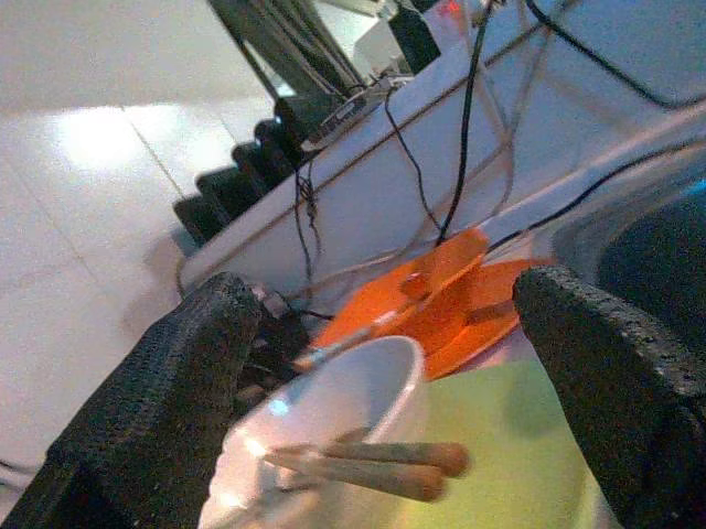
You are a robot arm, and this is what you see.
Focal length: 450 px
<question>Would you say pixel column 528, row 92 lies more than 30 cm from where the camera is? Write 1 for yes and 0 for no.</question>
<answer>1</answer>
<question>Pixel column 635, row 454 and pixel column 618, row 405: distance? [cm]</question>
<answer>about 0.7 cm</answer>
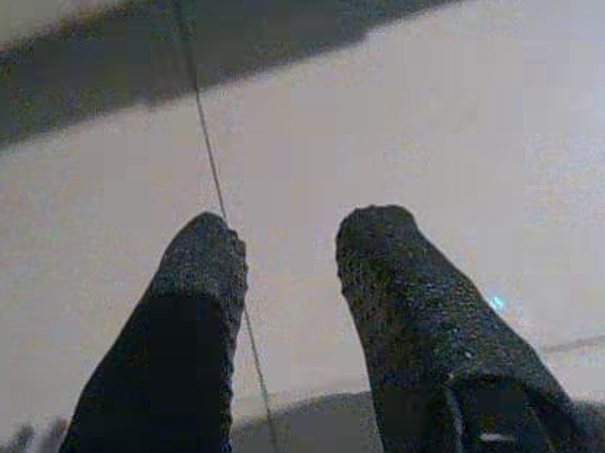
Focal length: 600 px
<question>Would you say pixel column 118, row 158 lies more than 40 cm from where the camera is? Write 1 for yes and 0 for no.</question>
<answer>1</answer>
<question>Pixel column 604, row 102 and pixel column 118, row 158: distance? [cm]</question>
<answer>about 55.4 cm</answer>
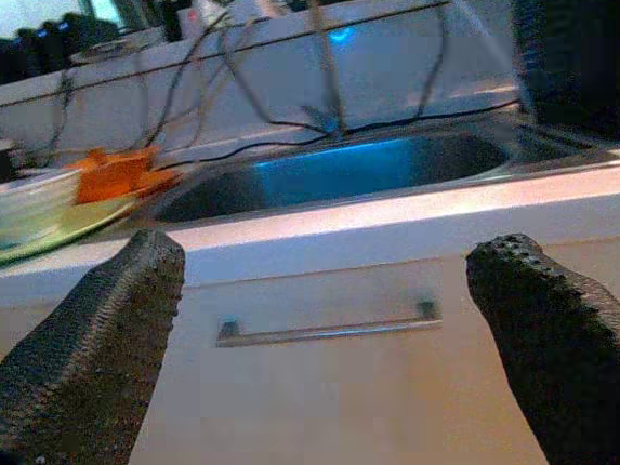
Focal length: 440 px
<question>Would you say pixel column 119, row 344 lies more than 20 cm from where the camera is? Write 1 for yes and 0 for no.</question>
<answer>0</answer>
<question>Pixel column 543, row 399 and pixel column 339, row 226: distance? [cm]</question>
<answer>about 28.5 cm</answer>
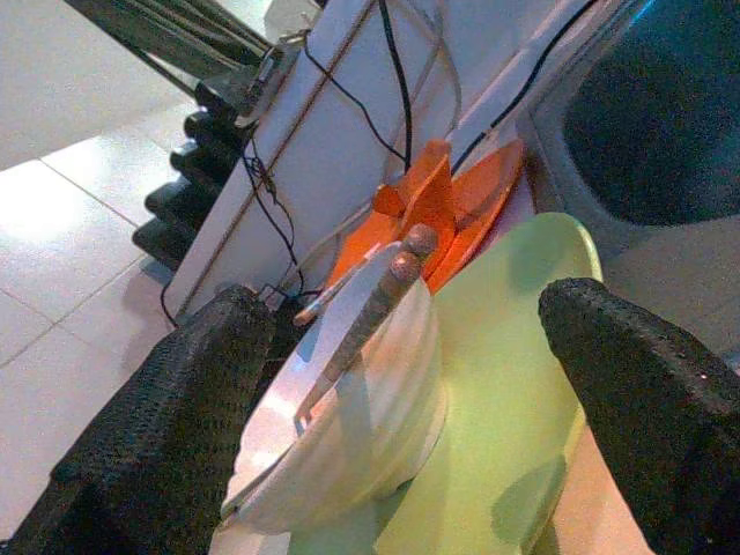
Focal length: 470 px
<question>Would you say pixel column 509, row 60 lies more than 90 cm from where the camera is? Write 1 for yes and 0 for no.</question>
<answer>0</answer>
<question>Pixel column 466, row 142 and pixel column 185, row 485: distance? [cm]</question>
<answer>about 53.1 cm</answer>
